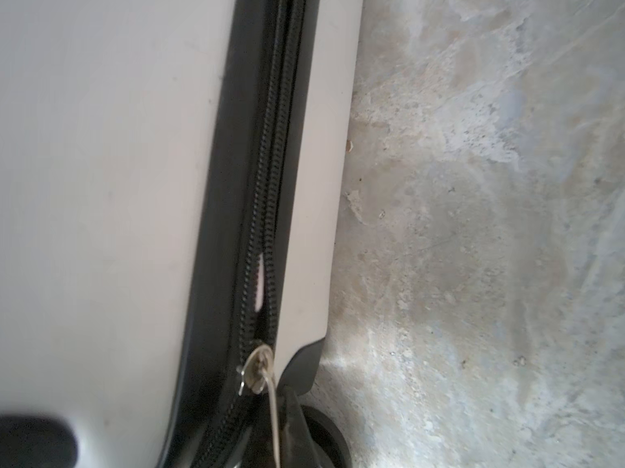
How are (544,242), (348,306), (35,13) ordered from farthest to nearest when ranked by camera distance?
(348,306), (544,242), (35,13)

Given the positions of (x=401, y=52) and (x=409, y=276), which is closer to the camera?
(x=409, y=276)

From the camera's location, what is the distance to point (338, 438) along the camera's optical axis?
164mm

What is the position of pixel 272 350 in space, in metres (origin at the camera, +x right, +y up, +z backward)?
(-0.015, -0.041, -0.100)

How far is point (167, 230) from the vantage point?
0.061m

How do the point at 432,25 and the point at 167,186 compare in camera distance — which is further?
the point at 432,25

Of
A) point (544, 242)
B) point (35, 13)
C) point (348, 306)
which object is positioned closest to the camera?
point (35, 13)

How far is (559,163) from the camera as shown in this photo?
15.4cm

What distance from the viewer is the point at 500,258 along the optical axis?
15.6 cm

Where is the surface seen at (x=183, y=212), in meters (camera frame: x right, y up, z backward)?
(-0.032, 0.005, -0.065)

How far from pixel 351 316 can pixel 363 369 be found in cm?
3.0

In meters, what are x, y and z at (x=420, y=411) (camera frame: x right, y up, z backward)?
(0.058, -0.091, -0.155)

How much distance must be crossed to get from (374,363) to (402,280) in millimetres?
49

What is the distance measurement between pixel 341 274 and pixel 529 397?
0.342 feet

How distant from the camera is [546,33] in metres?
0.168

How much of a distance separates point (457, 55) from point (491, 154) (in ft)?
0.205

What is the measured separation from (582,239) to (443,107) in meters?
0.093

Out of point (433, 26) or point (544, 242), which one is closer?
point (544, 242)

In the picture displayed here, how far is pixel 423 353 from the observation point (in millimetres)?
160

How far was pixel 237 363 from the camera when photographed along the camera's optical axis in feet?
0.282

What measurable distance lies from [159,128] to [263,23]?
0.167 feet

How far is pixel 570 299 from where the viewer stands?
5.62 inches

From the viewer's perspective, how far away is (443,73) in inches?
7.28
